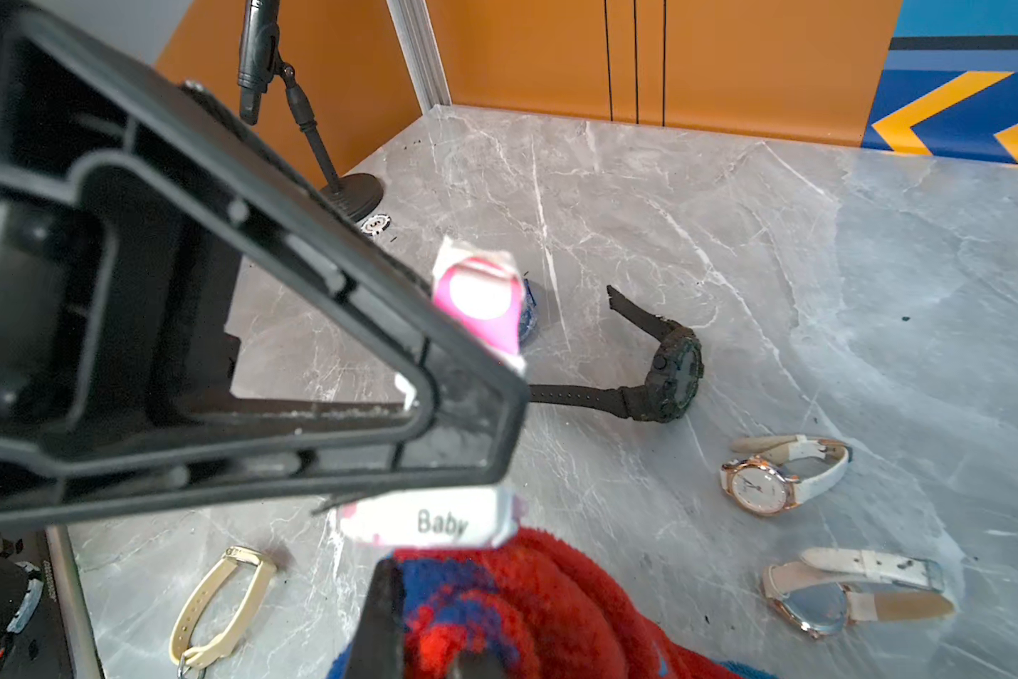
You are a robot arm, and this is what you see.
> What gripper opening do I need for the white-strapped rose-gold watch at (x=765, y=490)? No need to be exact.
around 43 mm
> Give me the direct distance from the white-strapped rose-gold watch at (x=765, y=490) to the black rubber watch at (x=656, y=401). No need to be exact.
around 70 mm
